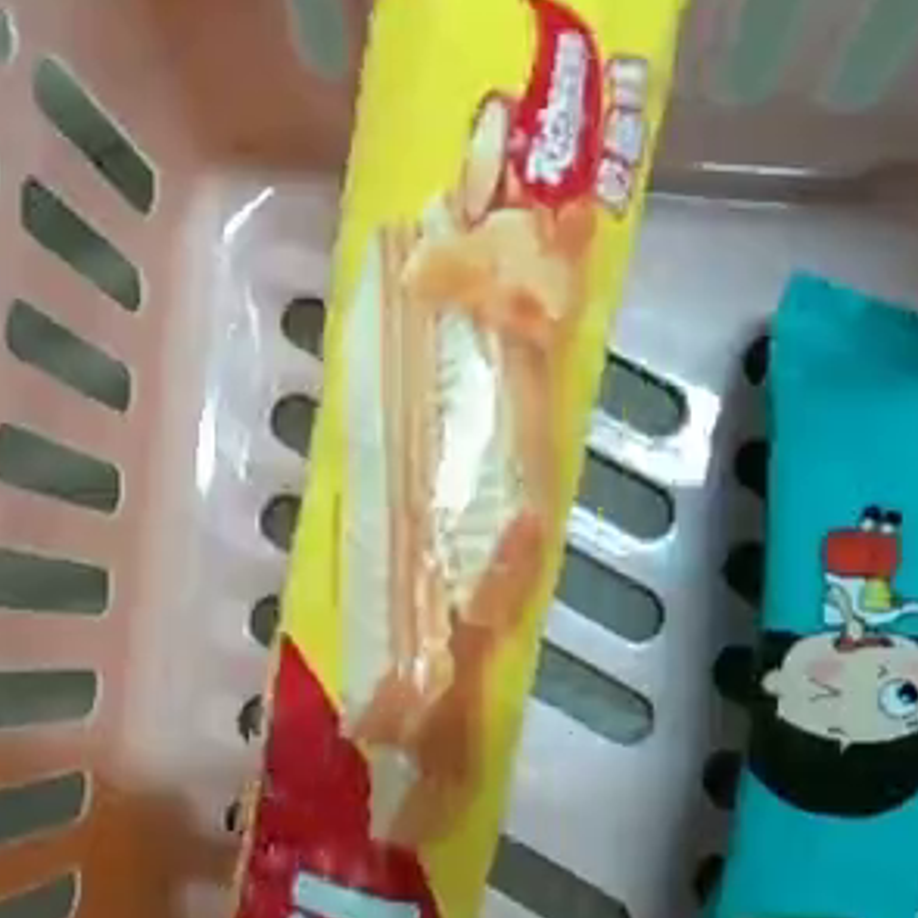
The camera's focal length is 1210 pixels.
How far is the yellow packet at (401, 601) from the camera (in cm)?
10.4
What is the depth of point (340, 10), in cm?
18.0
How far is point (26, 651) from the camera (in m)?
0.17
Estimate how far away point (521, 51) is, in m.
0.10
